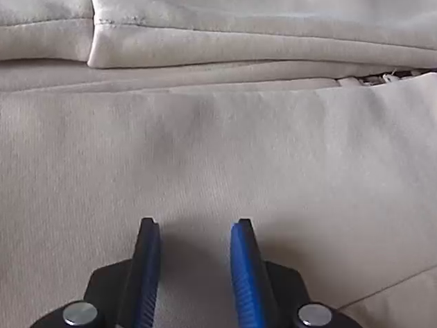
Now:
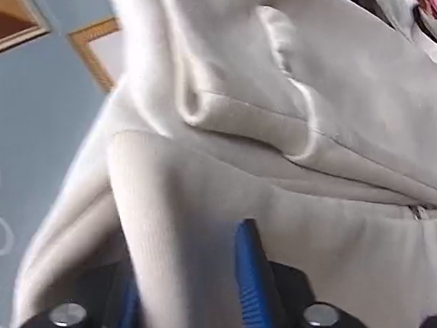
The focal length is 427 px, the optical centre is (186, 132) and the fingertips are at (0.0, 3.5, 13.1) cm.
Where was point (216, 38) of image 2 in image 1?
out of view
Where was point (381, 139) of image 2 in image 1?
[286, 9]
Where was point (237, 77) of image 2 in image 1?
out of view
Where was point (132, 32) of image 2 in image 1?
out of view
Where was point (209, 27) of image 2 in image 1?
out of view
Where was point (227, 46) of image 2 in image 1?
out of view
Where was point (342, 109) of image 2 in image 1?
out of view
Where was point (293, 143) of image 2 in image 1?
[68, 46]
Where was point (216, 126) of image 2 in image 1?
out of view
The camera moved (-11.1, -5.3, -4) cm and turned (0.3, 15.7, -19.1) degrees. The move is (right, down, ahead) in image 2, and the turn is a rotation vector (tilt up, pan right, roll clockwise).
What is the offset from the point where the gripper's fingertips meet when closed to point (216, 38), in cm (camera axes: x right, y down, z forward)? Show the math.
In image 1: out of view, so can't triangulate
Estimated depth ≈ 16.4 cm
Right of the camera = (x − centre x) × depth ÷ focal length = (216 − 186) × 16.4 ÷ 427 = 1.2 cm
Down from the camera = (y − centre y) × depth ÷ focal length = (38 − 132) × 16.4 ÷ 427 = -3.6 cm
Offset = (right, down, depth) − fingertips = (1.2, -3.6, 16.4) − (0.0, 3.5, 13.1) = (1.2, -7.1, 3.3) cm
Between the fingers? no
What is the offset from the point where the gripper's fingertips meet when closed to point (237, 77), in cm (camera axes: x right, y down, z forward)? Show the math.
In image 1: out of view, so can't triangulate
Estimated depth ≈ 15.6 cm
Right of the camera = (x − centre x) × depth ÷ focal length = (237 − 186) × 15.6 ÷ 427 = 1.9 cm
Down from the camera = (y − centre y) × depth ÷ focal length = (77 − 132) × 15.6 ÷ 427 = -2.0 cm
Offset = (right, down, depth) − fingertips = (1.9, -2.0, 15.6) − (0.0, 3.5, 13.1) = (1.9, -5.5, 2.5) cm
Between the fingers? no
